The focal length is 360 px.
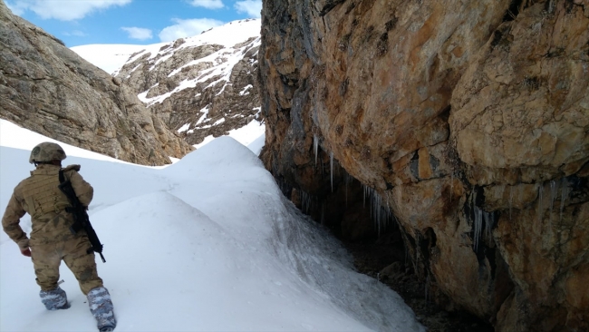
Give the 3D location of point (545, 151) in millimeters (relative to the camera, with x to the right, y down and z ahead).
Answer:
(4550, -255, 6449)

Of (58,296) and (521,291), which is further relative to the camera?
(521,291)

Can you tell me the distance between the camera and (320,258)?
11906mm

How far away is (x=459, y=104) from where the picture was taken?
7.38 m

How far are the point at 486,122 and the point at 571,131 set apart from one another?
134 cm

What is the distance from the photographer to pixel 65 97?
22.1 m

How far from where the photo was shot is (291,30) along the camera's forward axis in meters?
17.3

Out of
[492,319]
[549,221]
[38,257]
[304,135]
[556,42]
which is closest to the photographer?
[38,257]

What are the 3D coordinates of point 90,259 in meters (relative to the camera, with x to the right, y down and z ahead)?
(-2.81, 1.29, 4.89)

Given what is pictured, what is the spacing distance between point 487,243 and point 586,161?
301cm

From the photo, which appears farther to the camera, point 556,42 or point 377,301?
point 377,301

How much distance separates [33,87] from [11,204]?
2012 centimetres

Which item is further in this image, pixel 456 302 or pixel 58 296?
pixel 456 302

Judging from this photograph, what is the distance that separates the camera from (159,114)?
7112cm

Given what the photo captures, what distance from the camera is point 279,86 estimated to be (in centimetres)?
1997

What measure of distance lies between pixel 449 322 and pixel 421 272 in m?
1.68

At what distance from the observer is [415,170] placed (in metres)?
9.11

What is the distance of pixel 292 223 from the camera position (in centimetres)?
1317

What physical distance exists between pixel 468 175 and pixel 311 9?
261 inches

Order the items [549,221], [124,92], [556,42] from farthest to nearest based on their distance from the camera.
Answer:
[124,92]
[549,221]
[556,42]

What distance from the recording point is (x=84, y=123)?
22844mm

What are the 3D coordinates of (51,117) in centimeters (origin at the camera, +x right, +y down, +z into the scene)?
(-1447, -288, 2112)

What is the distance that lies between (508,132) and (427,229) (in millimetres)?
4126
